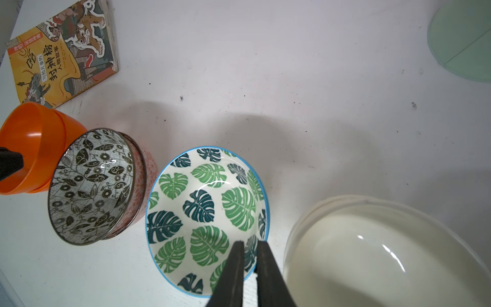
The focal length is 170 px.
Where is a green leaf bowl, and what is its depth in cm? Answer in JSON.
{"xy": [202, 209], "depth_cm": 20.5}
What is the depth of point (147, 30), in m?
0.305
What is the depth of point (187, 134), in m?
0.252
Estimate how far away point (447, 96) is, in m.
0.183
